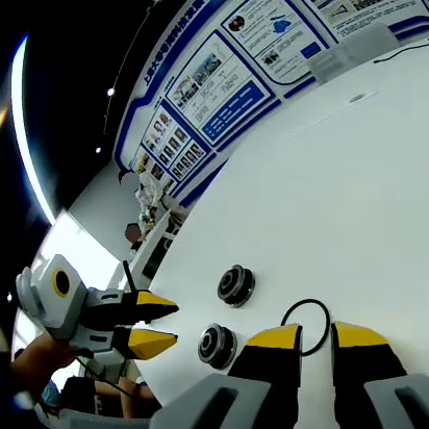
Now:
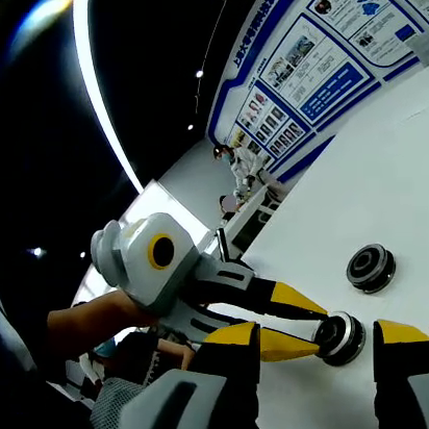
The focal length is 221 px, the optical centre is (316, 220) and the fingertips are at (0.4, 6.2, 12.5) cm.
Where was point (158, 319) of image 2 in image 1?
[68, 342]
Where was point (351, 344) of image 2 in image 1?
[223, 349]
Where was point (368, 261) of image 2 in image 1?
[230, 280]
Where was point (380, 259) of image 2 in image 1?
[239, 277]
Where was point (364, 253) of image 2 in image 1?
[228, 273]
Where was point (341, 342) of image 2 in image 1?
[215, 348]
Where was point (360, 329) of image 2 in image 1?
[231, 336]
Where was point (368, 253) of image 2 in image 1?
[230, 273]
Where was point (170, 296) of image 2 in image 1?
[73, 321]
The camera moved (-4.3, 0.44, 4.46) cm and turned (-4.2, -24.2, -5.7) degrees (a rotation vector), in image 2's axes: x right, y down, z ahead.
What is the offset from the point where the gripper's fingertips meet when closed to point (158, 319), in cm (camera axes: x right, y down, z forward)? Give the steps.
In image 1: (68, 342)
Lens distortion: too large to triangulate
Depth: about 13.5 cm
Right of the camera: about -13.1 cm
Down from the camera: about 8.2 cm
From the fingertips = (right, down, depth) - fingertips = (-13.1, 8.2, 13.5) - (0.4, 6.2, 12.5) = (-13.5, 2.0, 1.0) cm
Is that point where the fingertips would close? no
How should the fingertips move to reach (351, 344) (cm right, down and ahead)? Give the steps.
In image 1: (223, 349)
Lens distortion: too large to triangulate
Depth: about 13.8 cm
Right of the camera: about 2.4 cm
Down from the camera: about 8.8 cm
From the fingertips = (right, down, depth) - fingertips = (2.4, 8.8, 13.8) - (0.4, 6.2, 12.5) = (2.0, 2.6, 1.3) cm
Is that point where the fingertips would close? no
